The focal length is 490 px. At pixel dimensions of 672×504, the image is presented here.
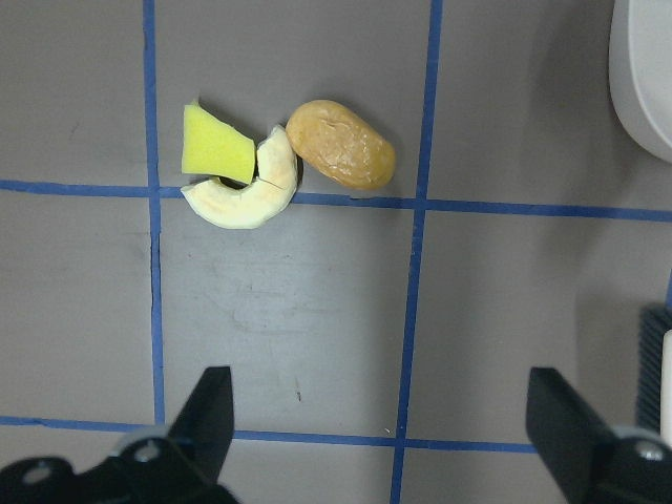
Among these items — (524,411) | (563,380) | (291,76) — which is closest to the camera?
(563,380)

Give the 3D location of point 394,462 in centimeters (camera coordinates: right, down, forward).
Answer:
(5.5, 21.6, 49.6)

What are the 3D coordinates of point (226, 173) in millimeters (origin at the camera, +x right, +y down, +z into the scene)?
(-101, -68, 429)

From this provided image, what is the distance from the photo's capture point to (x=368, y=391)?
48.1cm

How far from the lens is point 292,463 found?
1.630 ft

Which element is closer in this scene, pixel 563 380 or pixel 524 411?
pixel 563 380

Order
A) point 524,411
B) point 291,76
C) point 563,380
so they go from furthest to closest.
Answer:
point 524,411 → point 291,76 → point 563,380

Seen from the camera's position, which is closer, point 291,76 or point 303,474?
point 291,76

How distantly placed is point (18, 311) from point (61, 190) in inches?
5.09

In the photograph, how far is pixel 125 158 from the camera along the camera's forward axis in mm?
446

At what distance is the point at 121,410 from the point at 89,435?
0.045 m

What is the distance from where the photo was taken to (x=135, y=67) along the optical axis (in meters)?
0.433

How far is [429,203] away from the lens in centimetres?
44.9

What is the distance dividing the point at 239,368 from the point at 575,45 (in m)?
0.427

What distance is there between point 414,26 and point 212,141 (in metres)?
0.202

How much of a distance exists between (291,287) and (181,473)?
1.227ft

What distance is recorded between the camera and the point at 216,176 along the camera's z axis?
1.448 ft

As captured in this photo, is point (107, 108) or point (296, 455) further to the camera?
point (296, 455)

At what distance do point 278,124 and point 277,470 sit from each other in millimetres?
345

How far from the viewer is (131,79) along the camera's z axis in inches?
17.11

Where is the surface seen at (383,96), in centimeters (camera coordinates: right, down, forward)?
(3.8, -13.8, 43.2)

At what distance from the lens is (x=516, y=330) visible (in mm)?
458

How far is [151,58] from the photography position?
1.417 ft
